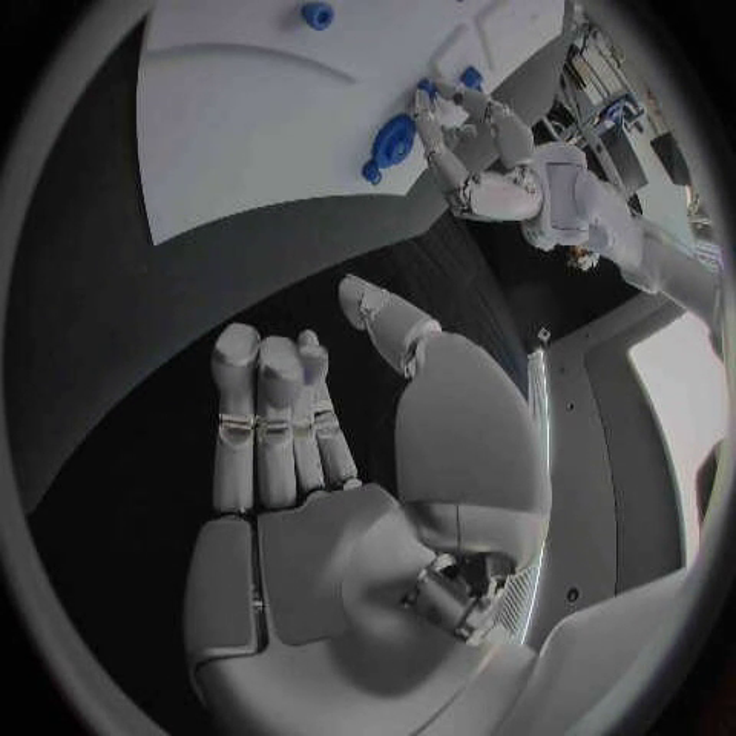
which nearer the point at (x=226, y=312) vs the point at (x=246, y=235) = point at (x=246, y=235)
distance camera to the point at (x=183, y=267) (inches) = 6
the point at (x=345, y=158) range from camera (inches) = 7
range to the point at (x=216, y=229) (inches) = 6
